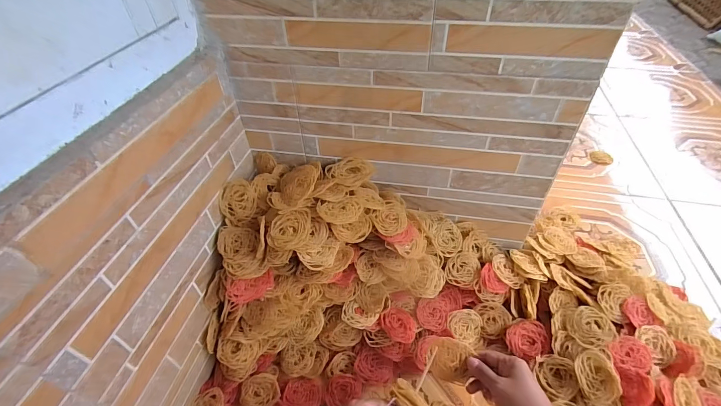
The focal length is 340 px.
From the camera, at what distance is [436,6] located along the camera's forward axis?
0.398 m

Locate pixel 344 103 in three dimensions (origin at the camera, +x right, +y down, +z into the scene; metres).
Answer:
(-0.024, -0.147, 0.505)

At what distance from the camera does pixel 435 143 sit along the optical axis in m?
0.528

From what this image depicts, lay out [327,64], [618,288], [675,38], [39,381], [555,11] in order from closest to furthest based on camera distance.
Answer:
[39,381] → [555,11] → [327,64] → [618,288] → [675,38]

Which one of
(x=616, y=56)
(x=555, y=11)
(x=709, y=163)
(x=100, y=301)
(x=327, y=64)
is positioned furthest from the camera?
(x=616, y=56)

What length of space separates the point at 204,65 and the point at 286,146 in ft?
0.584

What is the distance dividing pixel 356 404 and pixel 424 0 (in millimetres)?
487

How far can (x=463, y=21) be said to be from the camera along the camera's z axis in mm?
405

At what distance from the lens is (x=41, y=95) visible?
0.287 metres

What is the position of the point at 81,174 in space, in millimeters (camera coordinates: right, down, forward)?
(-252, -26, 309)

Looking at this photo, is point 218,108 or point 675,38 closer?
point 218,108

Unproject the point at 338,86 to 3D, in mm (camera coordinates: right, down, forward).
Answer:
(-31, -166, 488)

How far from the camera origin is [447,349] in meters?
0.484

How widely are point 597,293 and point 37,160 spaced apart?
76.0cm

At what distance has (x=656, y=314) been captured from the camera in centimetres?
55.2

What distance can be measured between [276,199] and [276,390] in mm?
295

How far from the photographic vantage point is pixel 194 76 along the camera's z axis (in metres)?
0.445

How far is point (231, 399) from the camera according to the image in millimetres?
533

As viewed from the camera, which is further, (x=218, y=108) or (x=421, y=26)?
(x=218, y=108)

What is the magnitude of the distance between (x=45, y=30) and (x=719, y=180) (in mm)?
1348

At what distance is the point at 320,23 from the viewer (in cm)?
43.9

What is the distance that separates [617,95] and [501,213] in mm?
1057

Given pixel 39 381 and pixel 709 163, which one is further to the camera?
pixel 709 163
